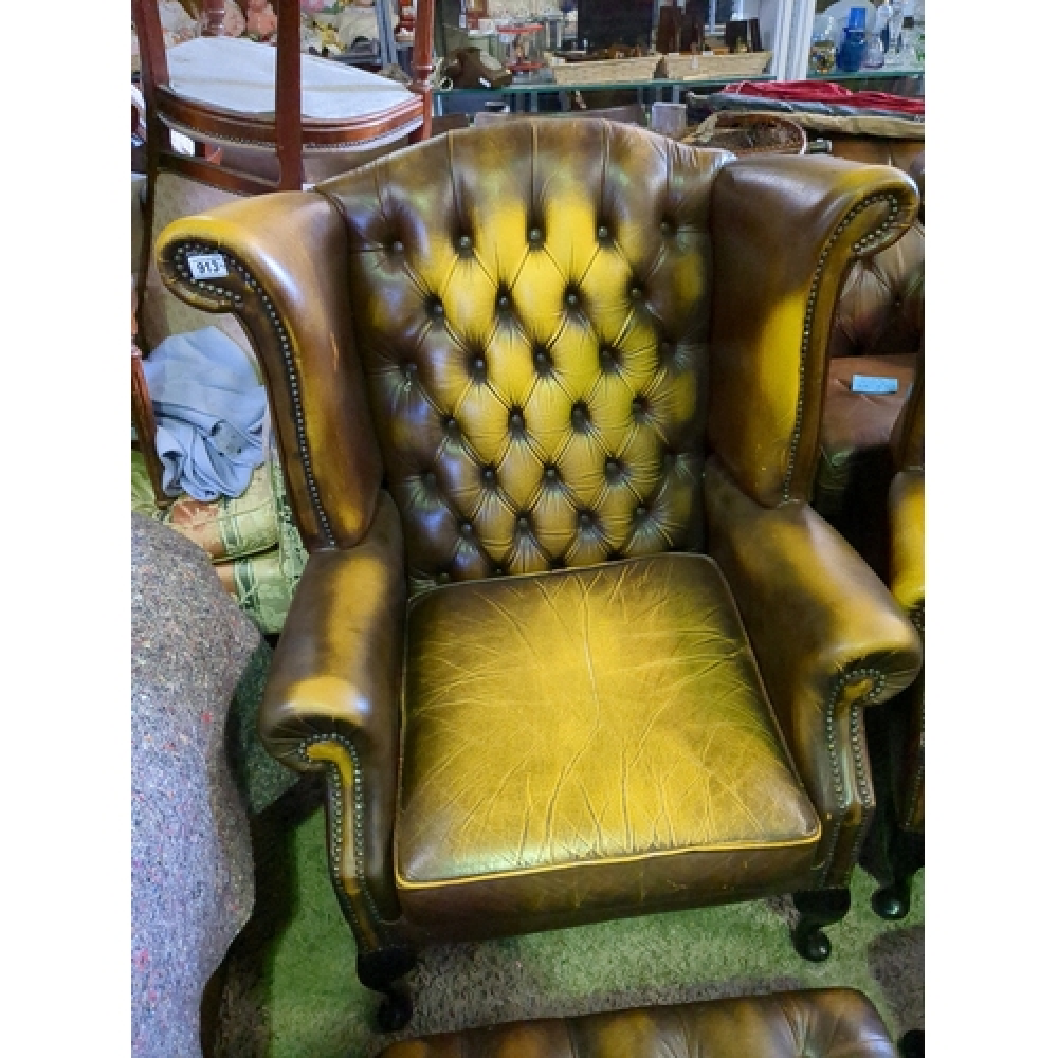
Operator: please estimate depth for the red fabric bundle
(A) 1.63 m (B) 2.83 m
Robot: (B) 2.83 m
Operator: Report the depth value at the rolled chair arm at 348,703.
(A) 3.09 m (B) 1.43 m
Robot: (B) 1.43 m
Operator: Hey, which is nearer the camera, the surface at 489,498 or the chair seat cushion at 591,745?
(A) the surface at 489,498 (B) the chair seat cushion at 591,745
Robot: (B) the chair seat cushion at 591,745
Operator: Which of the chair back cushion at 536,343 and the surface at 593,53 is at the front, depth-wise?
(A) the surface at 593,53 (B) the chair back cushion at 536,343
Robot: (B) the chair back cushion at 536,343
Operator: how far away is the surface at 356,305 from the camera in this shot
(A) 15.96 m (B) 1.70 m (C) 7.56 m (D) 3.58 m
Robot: (B) 1.70 m
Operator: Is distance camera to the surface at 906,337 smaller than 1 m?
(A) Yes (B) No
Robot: (B) No
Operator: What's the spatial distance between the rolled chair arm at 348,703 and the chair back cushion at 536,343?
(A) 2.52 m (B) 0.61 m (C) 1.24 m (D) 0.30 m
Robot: (B) 0.61 m
